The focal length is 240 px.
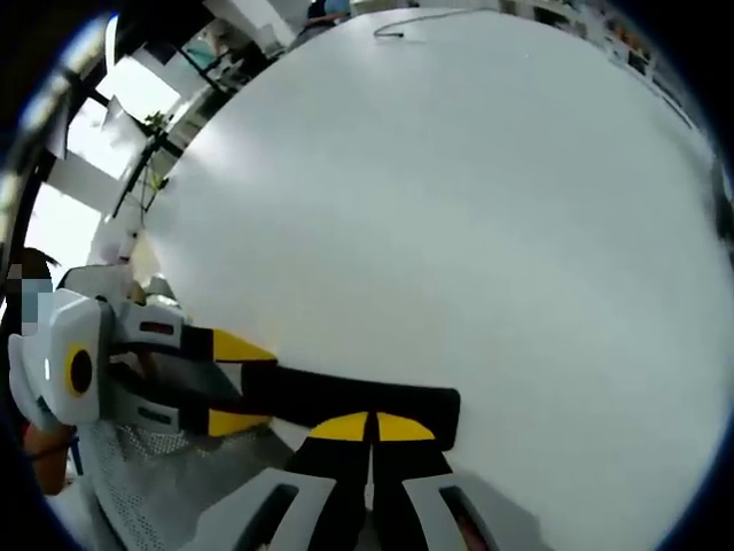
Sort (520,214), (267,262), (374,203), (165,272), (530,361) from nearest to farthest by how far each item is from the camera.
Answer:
(530,361) < (520,214) < (374,203) < (267,262) < (165,272)

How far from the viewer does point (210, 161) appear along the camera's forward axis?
1.056ft

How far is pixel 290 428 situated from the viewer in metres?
0.151

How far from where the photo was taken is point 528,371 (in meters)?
0.113

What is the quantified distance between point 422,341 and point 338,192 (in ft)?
0.443

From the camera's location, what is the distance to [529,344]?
11.6 cm

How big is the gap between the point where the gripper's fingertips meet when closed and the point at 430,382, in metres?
0.026

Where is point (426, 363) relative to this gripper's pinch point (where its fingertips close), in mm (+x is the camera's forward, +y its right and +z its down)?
(7, 22, -17)

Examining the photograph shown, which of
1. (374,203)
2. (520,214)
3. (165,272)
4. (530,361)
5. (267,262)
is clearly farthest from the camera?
(165,272)

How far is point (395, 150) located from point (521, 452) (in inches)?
9.49

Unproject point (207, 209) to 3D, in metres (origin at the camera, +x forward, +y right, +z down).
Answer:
(0.266, -0.222, -0.121)

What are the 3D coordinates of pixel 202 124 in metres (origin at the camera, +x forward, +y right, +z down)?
(1.300, -1.404, -1.465)

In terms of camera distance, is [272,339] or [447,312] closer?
[447,312]

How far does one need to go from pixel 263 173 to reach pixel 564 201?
296 mm

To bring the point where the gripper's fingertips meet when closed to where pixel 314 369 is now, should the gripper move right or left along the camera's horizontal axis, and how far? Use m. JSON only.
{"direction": "left", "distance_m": 0.047}

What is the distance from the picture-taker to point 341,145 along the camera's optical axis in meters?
0.205

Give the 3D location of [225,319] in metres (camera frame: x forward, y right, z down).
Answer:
(0.198, -0.132, 0.021)

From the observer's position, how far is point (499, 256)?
13.4 cm

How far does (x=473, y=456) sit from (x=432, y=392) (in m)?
0.051

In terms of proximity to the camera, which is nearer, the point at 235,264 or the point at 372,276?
the point at 372,276

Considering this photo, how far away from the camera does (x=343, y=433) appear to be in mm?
81

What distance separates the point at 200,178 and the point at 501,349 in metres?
0.484

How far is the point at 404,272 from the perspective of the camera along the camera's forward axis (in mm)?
152

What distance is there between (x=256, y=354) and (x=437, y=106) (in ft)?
0.902

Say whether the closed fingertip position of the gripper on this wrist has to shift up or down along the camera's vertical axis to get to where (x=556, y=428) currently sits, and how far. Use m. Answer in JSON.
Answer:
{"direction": "down", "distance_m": 0.023}

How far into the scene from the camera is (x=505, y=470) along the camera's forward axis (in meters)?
0.101

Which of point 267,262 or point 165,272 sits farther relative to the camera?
point 165,272
